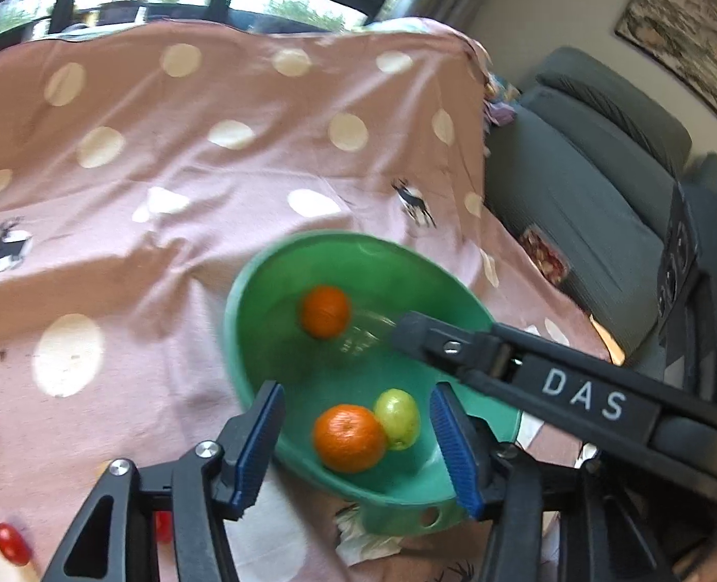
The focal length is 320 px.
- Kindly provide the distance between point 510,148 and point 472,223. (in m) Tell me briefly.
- Estimated: 0.278 m.
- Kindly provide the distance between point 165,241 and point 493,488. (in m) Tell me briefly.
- Estimated: 0.271 m.
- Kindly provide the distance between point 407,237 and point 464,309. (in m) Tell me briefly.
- Estimated: 0.197 m.
